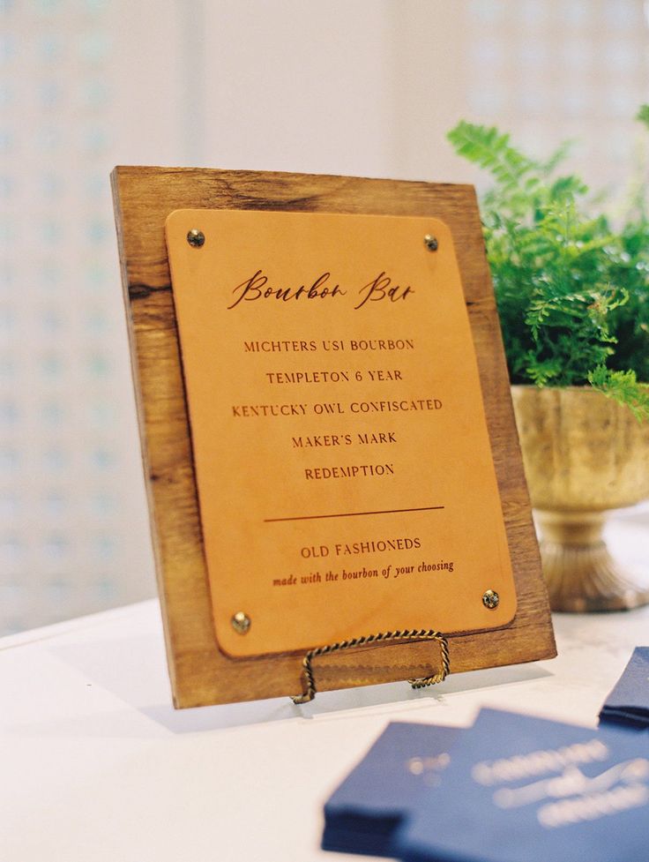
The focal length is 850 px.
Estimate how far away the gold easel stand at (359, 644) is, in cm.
55.3
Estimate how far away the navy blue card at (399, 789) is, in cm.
37.4
